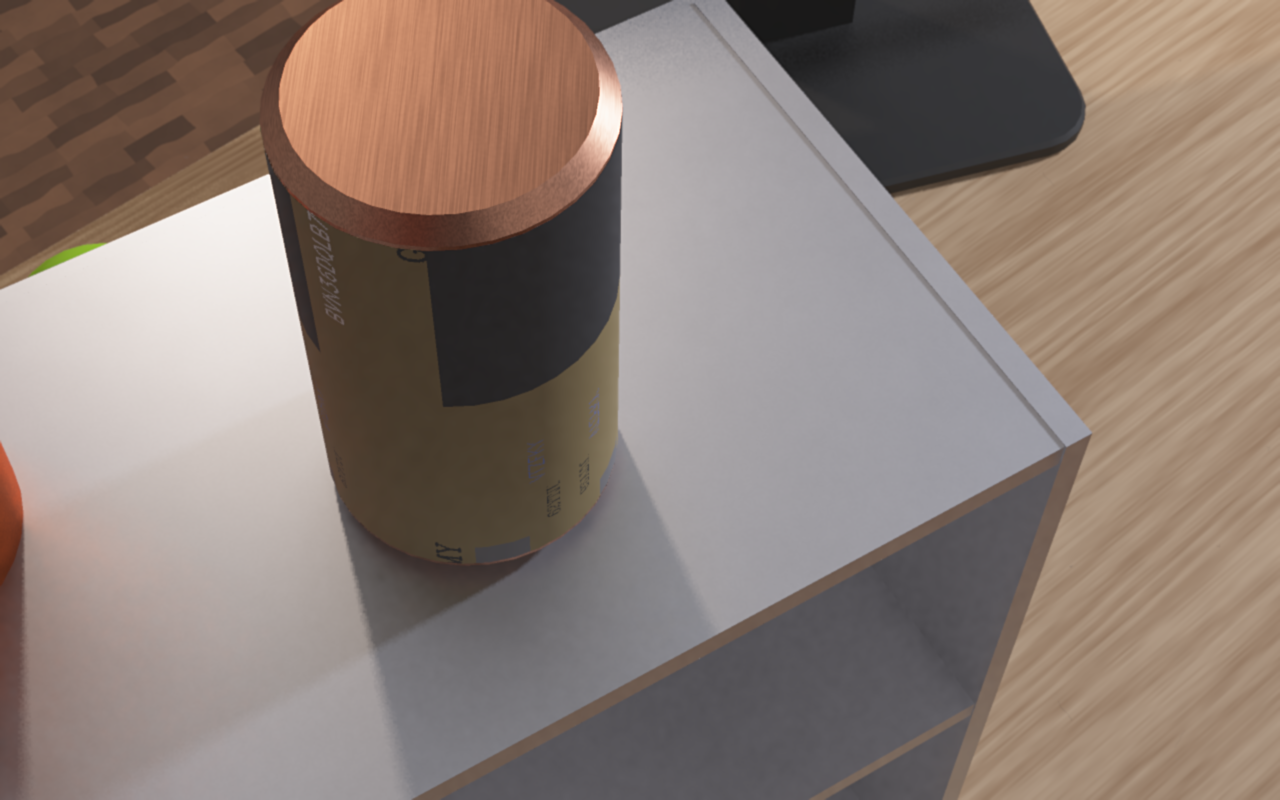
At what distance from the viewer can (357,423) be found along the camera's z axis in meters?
0.422

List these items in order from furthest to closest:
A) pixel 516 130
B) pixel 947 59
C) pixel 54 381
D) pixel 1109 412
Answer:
1. pixel 947 59
2. pixel 1109 412
3. pixel 54 381
4. pixel 516 130

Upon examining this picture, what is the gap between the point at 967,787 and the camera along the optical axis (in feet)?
2.426

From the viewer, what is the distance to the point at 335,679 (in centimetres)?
44.6

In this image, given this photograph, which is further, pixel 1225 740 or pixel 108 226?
pixel 108 226

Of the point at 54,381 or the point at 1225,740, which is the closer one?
the point at 54,381

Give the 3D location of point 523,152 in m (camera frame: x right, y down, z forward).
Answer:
(-0.021, -0.044, 0.369)

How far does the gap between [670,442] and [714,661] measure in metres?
0.140

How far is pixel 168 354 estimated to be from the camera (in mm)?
492

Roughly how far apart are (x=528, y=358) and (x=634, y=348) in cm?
10.0

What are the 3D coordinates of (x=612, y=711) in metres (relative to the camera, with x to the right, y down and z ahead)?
(-0.008, 0.089, 0.594)

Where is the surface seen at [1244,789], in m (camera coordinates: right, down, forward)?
(0.215, 0.138, 0.741)

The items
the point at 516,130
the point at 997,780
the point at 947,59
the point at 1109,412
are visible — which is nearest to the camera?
the point at 516,130

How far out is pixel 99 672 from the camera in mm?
446

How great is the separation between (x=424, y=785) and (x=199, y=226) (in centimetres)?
16.0

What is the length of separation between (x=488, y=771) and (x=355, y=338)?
105 millimetres

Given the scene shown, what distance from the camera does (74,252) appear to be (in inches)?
31.04

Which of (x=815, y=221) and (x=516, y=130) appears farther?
(x=815, y=221)

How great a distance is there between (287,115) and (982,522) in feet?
0.787

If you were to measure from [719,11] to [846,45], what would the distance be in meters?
0.376

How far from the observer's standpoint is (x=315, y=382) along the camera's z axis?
430 millimetres

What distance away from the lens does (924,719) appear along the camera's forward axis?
0.594 m

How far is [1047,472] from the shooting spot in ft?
1.625
